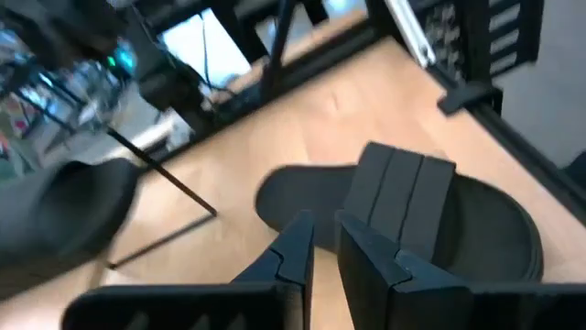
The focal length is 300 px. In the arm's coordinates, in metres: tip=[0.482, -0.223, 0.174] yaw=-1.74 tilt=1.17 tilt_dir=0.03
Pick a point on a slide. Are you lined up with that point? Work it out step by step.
Slide: pixel (476, 220)
Going straight down, the gripper lands: below the picture
Gap right in the picture ≈ 0.071 m
Gap up in the picture ≈ 0.058 m
Picture right, in the arm's axes = (cos(yaw), sin(yaw)) = (cos(-1.74), sin(-1.74)) = (-0.168, -0.986)
Picture up, in the arm's axes = (-sin(yaw), cos(yaw)) = (0.986, -0.168)
Move = gap right * picture right + gap up * picture up = 0.071 * (-0.168, -0.986) + 0.058 * (0.986, -0.168) = (0.045, -0.080) m
Target = tip + move = (0.482, -0.223) + (0.045, -0.080) = (0.527, -0.303) m
Distance to move = sqrt(0.045^2 + (-0.080)^2) = 0.092 m
Lined up (within 0.02 m)? 0.092 >= 0.02, so no
